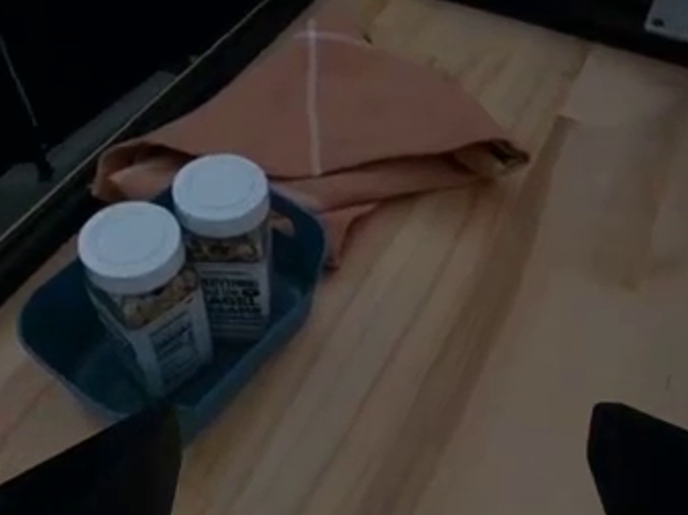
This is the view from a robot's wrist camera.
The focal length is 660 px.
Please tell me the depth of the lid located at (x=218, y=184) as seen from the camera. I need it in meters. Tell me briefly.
Maybe 0.310 m.
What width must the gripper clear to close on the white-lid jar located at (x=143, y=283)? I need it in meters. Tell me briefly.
Looks like 0.047 m.
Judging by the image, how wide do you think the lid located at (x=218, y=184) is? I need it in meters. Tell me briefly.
Roughly 0.043 m.
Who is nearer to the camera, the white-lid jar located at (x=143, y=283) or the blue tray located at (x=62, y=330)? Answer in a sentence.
Pretty sure it's the white-lid jar.
